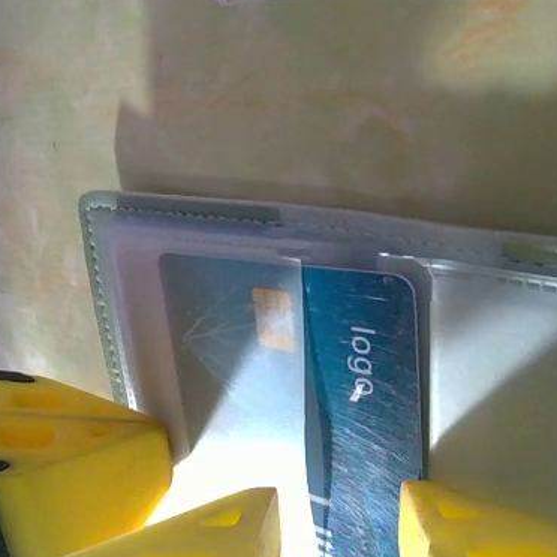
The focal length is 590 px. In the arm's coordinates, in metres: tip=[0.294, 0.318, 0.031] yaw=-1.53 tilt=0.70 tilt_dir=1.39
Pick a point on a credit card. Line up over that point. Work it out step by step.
Credit card: pixel (363, 375)
Going straight down, the gripper lands at: (373, 484)
Offset right in the picture: about -0.001 m
Offset up in the picture: about 0.020 m
Picture right, in the arm's axes = (cos(yaw), sin(yaw)) = (cos(-1.53), sin(-1.53)) = (0.041, -0.999)
Picture up, in the arm's axes = (-sin(yaw), cos(yaw)) = (0.999, 0.041)
Move = offset right * picture right + offset up * picture up = -0.001 * (0.041, -0.999) + 0.020 * (0.999, 0.041) = (0.020, 0.002) m
New position = tip + move = (0.294, 0.318) + (0.020, 0.002) = (0.314, 0.320) m
Distance to move = sqrt(0.020^2 + 0.002^2) = 0.02010 m
Lined up before the move (within 0.02 m)? 0.02010 >= 0.02, so no
